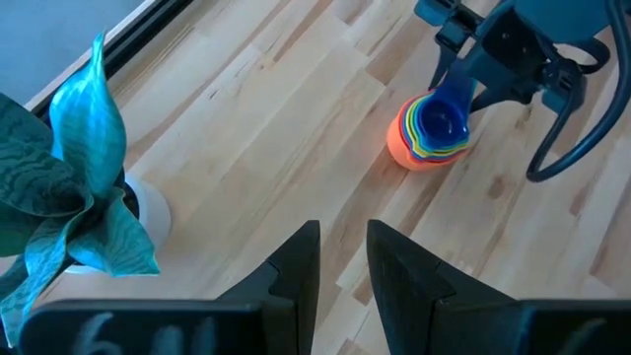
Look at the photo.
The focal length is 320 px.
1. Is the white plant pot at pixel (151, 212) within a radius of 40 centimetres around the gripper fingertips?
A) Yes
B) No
A
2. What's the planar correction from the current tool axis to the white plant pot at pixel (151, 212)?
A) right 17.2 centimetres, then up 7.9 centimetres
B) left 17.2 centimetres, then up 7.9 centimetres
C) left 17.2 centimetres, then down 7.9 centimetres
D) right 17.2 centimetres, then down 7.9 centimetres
C
